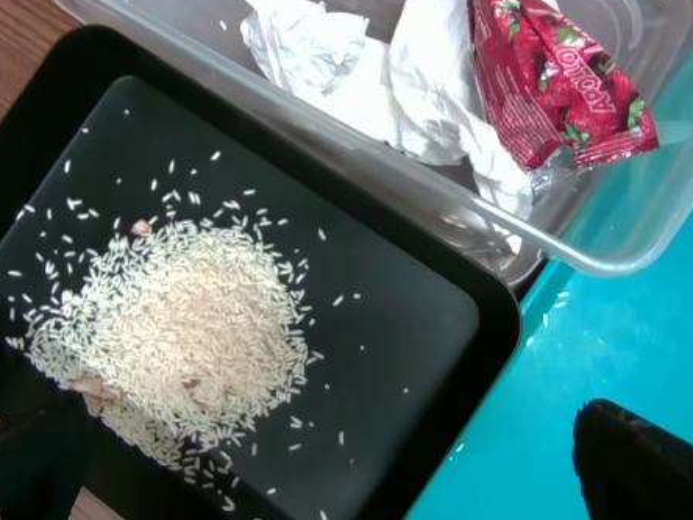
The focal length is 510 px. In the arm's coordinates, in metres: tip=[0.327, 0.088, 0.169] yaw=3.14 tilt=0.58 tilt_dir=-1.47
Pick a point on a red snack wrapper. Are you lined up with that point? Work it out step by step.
Red snack wrapper: pixel (561, 99)
Going straight down, the gripper lands at: (356, 345)
Error right in the picture ≈ 0.087 m
Error up in the picture ≈ 0.106 m
Picture right, in the arm's axes = (cos(yaw), sin(yaw)) = (cos(3.14), sin(3.14)) = (-1.000, 0.002)
Picture up, in the arm's axes = (-sin(yaw), cos(yaw)) = (-0.002, -1.000)
Move = error right · picture right + error up · picture up = 0.087 · (-1.000, 0.002) + 0.106 · (-0.002, -1.000) = (-0.087, -0.106) m
New position = tip + move = (0.327, 0.088) + (-0.087, -0.106) = (0.240, -0.018) m
Length of the move = √((-0.087)² + (-0.106)²) = 0.137 m
Lined up (within 0.02 m)? 0.137 ≥ 0.02, so no
